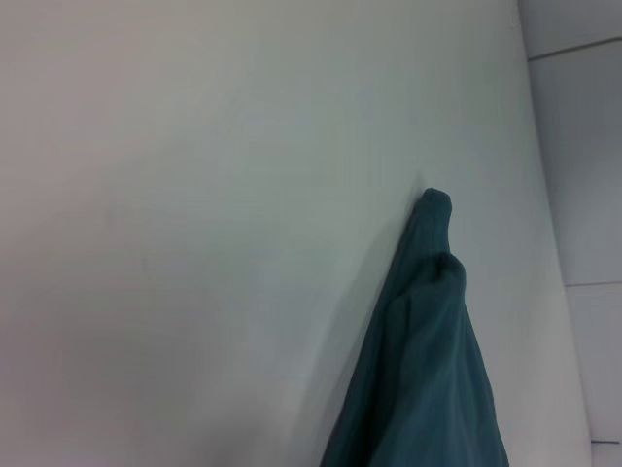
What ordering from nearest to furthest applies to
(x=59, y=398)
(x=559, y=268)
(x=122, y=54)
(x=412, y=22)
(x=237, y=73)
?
(x=59, y=398) < (x=122, y=54) < (x=237, y=73) < (x=412, y=22) < (x=559, y=268)

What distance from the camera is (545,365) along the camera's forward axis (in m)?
0.735

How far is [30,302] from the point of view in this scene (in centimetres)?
11.7

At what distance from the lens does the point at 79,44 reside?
0.134 metres

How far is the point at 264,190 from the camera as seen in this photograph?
0.198 metres

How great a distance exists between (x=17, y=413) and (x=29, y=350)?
1.2 centimetres

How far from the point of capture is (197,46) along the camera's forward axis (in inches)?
6.83

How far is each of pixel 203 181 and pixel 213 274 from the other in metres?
0.027

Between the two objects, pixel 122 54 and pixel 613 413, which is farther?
pixel 613 413

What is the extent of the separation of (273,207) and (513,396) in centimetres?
41.3

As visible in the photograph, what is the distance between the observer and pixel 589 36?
83.9 centimetres

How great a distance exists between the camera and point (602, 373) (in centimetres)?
107.8

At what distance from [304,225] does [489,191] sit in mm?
364

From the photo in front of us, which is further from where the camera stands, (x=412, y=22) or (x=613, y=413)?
(x=613, y=413)

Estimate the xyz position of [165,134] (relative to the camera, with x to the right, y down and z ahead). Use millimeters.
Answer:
(-37, -27, 157)

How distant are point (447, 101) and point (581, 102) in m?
0.529

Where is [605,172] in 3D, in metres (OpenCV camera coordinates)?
(0.449, -0.096, 0.892)

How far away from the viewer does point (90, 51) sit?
0.137 m

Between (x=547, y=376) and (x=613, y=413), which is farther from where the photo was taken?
(x=613, y=413)

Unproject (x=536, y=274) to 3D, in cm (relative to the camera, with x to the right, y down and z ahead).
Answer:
(29.1, 4.7, 74.7)

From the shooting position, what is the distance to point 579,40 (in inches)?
33.20

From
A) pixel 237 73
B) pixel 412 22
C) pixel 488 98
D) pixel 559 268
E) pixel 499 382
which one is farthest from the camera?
pixel 559 268
